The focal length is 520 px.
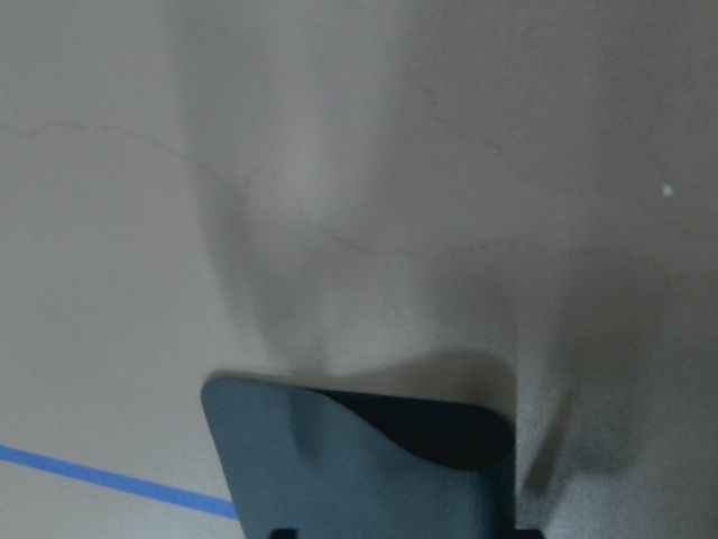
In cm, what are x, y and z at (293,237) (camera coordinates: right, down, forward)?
(-1.7, -0.8, 13.3)

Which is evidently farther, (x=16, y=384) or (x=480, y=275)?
(x=16, y=384)

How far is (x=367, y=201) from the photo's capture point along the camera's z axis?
0.12 metres

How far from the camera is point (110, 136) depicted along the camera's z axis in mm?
136

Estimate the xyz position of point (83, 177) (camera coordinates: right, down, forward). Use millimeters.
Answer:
(-78, -25, 146)

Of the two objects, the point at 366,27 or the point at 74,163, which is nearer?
the point at 366,27

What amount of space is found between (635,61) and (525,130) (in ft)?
0.07

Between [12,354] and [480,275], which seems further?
[12,354]

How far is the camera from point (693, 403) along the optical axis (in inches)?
4.70

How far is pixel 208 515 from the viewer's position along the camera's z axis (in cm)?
20.0

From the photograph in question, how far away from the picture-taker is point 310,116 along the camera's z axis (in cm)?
11.7

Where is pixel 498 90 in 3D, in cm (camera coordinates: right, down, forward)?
(2.8, -3.5, 10.2)

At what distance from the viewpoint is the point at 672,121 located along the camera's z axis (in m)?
0.10

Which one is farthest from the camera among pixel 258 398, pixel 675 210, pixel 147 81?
pixel 258 398

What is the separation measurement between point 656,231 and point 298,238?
3.18 inches

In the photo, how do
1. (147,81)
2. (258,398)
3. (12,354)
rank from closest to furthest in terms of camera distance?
(147,81) < (258,398) < (12,354)

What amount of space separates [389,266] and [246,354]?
58 millimetres

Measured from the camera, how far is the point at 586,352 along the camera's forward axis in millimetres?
122

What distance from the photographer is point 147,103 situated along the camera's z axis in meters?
0.13

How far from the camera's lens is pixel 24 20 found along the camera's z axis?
0.13m

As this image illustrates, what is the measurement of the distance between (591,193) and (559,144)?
0.49 inches

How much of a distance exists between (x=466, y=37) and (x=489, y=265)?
0.162 feet

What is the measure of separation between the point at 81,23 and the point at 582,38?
0.11 m
